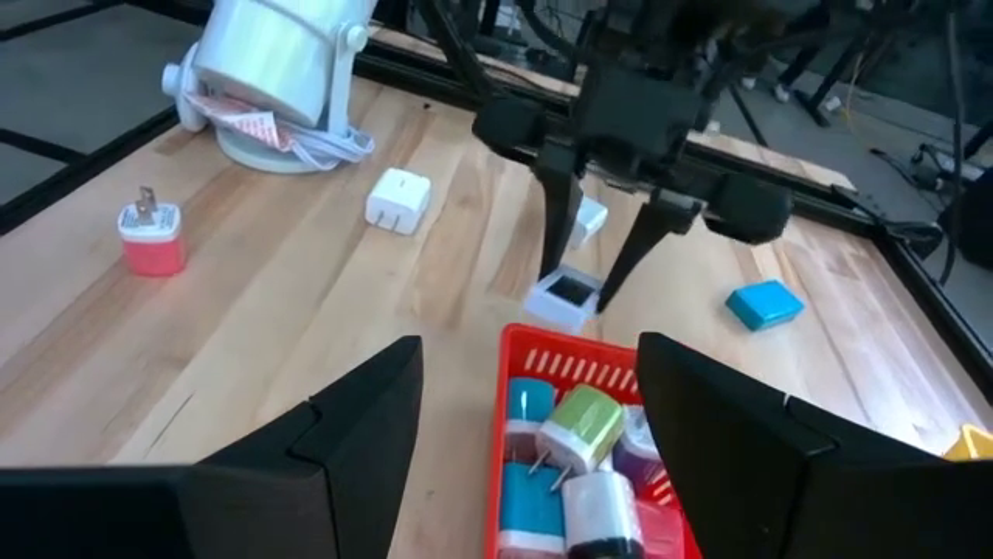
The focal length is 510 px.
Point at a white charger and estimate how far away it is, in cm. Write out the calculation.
Pixel: (397, 201)
Edges: (371, 191), (425, 209)
Size in the image = sqrt((425 - 371)^2 + (209 - 191)^2) = 57 px
Actual size: about 4.3 cm
Distance = focal length * actual size / size in the image = 510 * 4.3 / 57 = 38.5 cm
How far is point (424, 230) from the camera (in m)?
0.404
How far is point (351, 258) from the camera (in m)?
0.360
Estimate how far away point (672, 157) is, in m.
0.243
